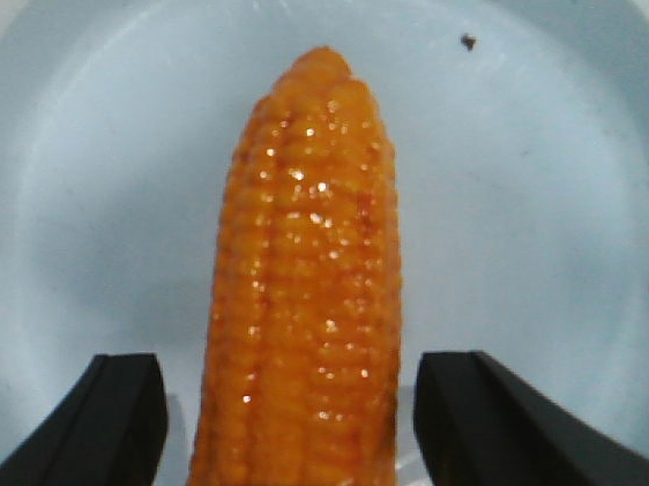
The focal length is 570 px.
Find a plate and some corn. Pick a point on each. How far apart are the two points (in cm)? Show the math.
Plate: pixel (73, 223), depth: about 14.4 cm
Corn: pixel (293, 458), depth: about 9.8 cm
Offset in the image plane: about 6.9 cm
Depth offset = 14.4 - 9.8 = 4.6 cm
Total distance = sqrt(offset in the image plane^2 + depth offset^2) = sqrt(6.9^2 + 4.6^2) = 8.3 cm
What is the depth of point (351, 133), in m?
0.11
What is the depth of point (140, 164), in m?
0.14
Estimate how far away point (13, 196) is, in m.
0.14
